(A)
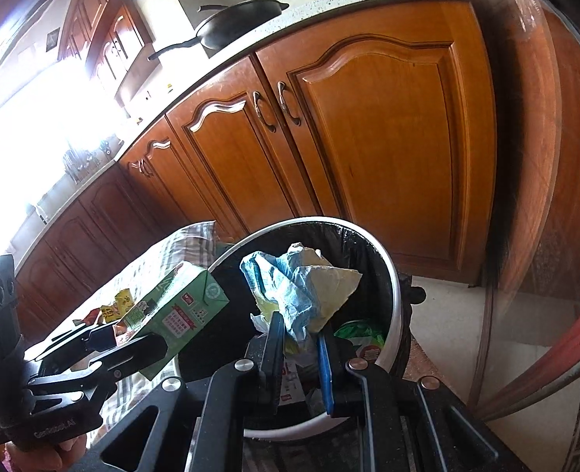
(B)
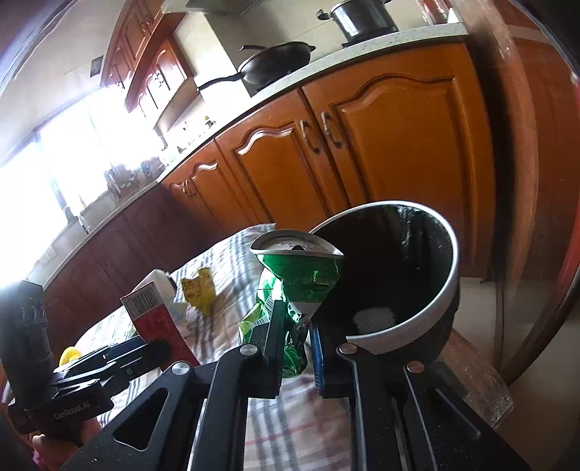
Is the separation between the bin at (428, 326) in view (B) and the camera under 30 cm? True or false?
True
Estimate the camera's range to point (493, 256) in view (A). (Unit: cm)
50.1
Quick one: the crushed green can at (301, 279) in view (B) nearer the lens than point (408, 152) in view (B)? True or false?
True
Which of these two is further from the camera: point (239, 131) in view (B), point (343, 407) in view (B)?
point (239, 131) in view (B)
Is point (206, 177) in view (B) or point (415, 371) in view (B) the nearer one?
point (415, 371) in view (B)
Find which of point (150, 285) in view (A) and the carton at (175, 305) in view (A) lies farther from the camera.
point (150, 285) in view (A)
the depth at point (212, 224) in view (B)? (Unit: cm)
128.0
